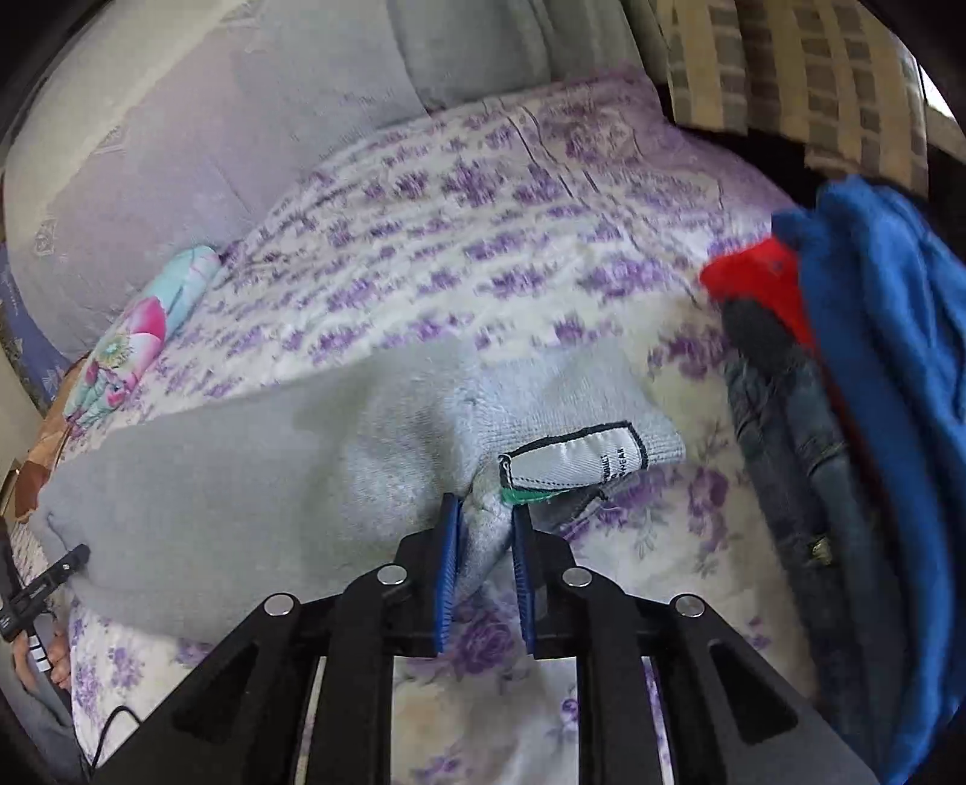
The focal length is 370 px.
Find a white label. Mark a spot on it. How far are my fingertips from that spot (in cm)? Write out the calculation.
Where the fingertips would meet: pixel (489, 514), depth ≈ 12.9 cm
White label: pixel (602, 456), depth ≈ 10.5 cm
Ahead = object depth − fingertip depth = 10.5 − 12.9 = -2.4 cm
Right of the fingertips ≈ 3.3 cm
Down from the fingertips ≈ -2.3 cm
Straight-line distance = √(ahead² + right² + down²) = √((-2.4)² + 3.3² + (-2.3)²) = 4.7 cm
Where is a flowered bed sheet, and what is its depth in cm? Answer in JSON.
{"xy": [555, 216], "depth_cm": 36.8}
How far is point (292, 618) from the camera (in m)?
0.058
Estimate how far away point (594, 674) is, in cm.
4.8
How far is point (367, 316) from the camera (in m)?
0.313
